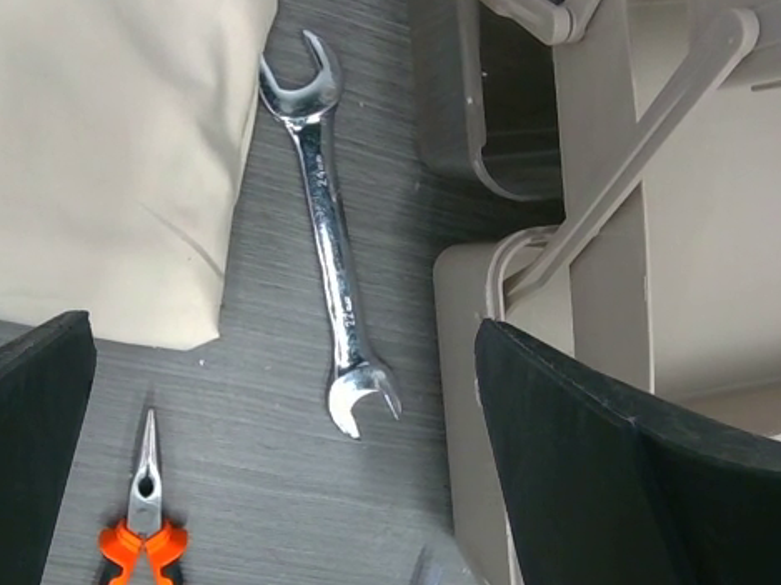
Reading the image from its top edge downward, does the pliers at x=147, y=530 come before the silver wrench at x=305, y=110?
no
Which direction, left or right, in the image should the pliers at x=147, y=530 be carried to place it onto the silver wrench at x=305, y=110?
right
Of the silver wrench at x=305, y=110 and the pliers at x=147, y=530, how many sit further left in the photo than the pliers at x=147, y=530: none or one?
none
